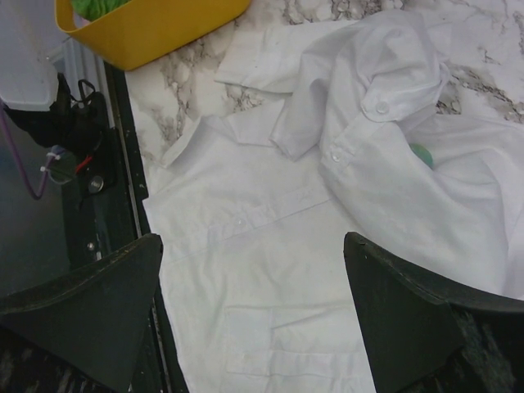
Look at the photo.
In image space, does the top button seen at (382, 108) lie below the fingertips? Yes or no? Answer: No.
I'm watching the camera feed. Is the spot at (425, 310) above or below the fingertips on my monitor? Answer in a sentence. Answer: In the frame, the spot at (425, 310) is below the fingertips.
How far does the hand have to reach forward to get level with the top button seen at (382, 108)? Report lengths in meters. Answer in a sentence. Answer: The along-axis distance from the fingertips to the top button seen at (382, 108) works out to 0.181 meters.
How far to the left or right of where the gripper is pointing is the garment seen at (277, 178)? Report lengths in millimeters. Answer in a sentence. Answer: The lateral offset of the garment seen at (277, 178) from the gripper fingertips is 24 millimeters right.
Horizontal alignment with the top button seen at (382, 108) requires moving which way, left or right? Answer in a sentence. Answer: Horizontally, the top button seen at (382, 108) is offset from the gripper to the right.
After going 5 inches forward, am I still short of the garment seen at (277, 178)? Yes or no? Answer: yes
